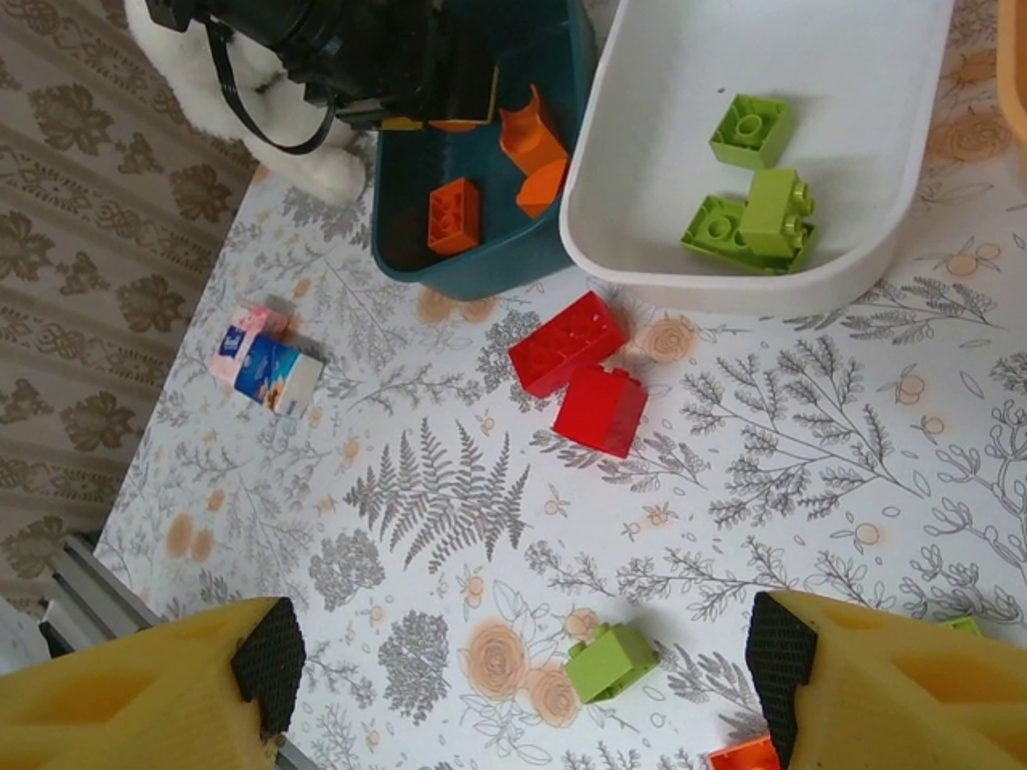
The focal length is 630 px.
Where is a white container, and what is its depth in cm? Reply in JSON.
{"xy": [854, 63], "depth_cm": 33.6}
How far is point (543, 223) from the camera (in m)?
0.343
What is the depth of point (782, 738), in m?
0.085
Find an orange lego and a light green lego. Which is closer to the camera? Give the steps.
Orange lego: at (454, 212), depth ≈ 45.0 cm
Light green lego: at (604, 666), depth ≈ 28.3 cm
Depths: 28.3 < 45.0
Answer: light green lego
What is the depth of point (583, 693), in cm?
28.5
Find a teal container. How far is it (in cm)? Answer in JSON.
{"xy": [539, 39], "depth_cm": 48.6}
